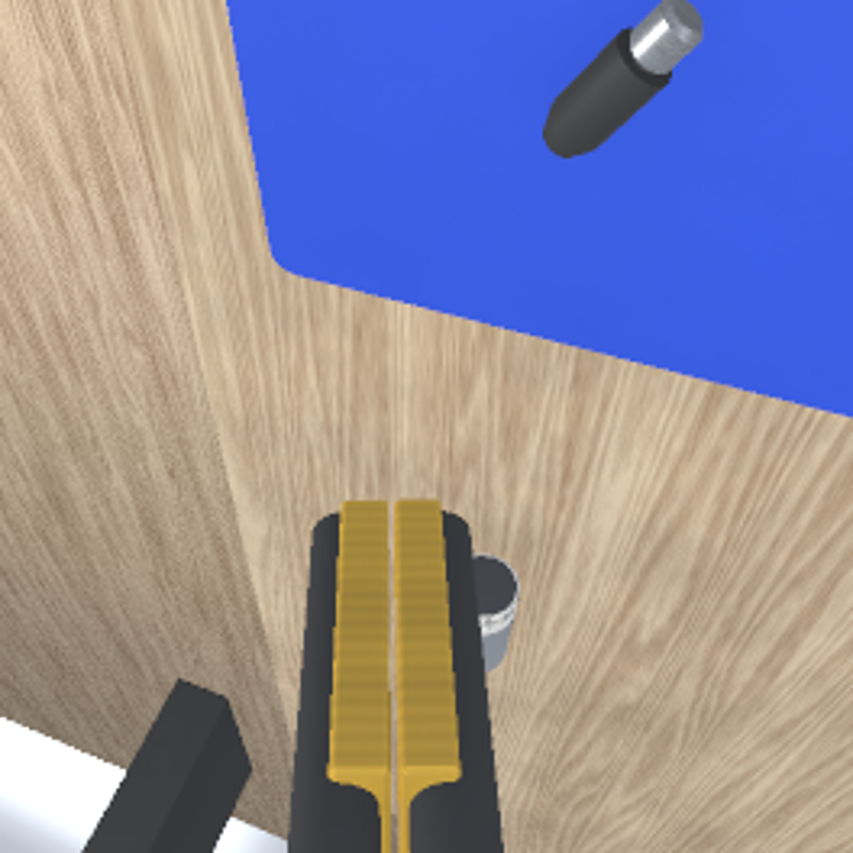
Prompt: Depth of the battery from the viewer, in cm? Just the number.
Response: 43.3

Prompt: Does the battery sit on the left-hand side of the gripper in this picture?
Response: No

Prompt: Which way is the plug from the fingertips, left or right, and how far, in cm? Just the number. Positive means right.
Response: +5.5

Prompt: Estimate how far the spot at pixel (709,237) sits to the left or right of the gripper tips. [cm] Just the number. Count right as positive.
Response: +8.9

Prompt: Is the fingertip distance to the spot at pixel (722,137) shorter than 25 cm?
Response: Yes

